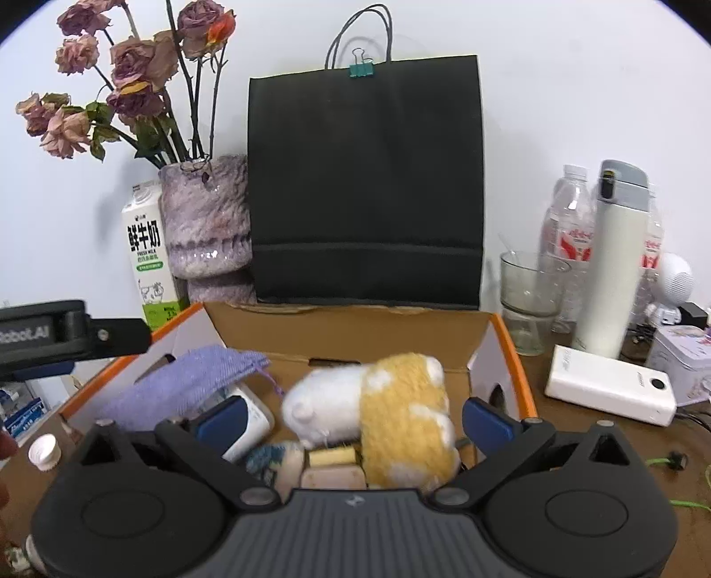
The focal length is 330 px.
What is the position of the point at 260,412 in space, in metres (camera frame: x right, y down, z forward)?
(-0.073, 0.069, 0.236)

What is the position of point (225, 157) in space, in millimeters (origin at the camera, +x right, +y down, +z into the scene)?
(-155, -193, 336)

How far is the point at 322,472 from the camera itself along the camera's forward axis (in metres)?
0.192

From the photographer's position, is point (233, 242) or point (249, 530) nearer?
point (249, 530)

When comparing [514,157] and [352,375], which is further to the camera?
[514,157]

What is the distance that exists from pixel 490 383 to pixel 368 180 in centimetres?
22.6

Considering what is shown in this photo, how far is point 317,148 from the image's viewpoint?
12.23 inches

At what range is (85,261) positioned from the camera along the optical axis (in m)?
0.574

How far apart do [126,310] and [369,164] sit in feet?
2.008

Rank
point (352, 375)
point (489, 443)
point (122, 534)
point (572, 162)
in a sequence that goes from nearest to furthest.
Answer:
point (122, 534) → point (489, 443) → point (352, 375) → point (572, 162)

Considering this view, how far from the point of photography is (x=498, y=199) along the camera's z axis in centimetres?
39.1

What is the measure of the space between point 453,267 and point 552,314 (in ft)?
0.426

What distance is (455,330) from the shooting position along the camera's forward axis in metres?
0.312

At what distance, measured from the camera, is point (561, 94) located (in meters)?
0.301

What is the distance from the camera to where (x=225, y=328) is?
0.373 metres

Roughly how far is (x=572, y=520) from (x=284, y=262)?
14.05 inches

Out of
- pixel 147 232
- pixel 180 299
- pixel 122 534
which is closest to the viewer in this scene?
pixel 122 534

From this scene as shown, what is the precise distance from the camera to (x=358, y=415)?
0.214 m

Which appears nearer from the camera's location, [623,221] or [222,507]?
[222,507]

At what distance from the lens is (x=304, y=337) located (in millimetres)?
355

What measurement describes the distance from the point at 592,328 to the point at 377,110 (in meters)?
0.325

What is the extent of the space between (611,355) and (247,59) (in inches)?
24.32

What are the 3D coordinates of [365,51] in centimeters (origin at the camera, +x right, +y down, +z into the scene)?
(1.1, -35.8, 33.1)
